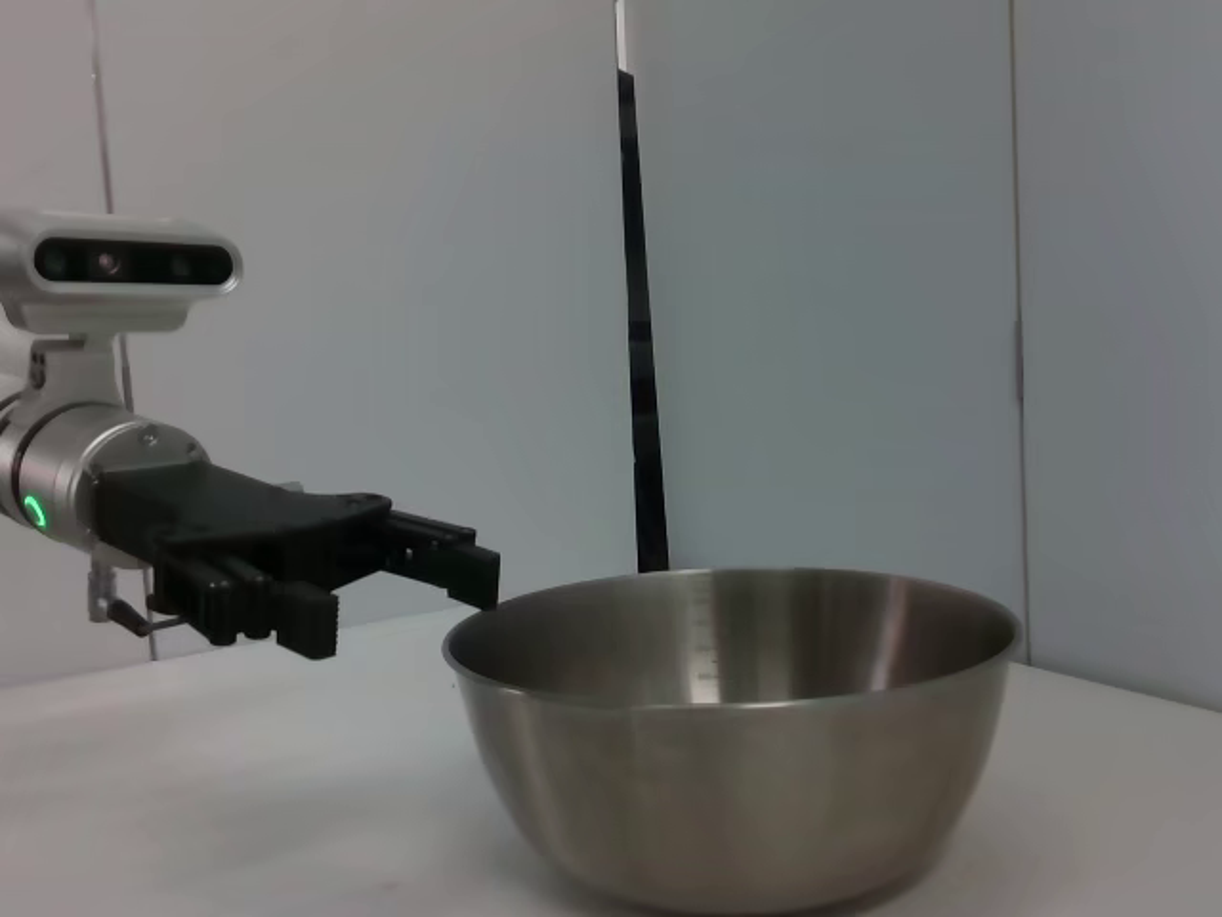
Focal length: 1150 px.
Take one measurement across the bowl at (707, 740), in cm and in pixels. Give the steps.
Actual span ≈ 18.1 cm
Edge pixels: (478, 741), (990, 741)
Span in the image = 990 - 478 = 512 px
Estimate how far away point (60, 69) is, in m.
0.763
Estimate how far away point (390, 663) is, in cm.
78.4
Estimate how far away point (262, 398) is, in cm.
84.5
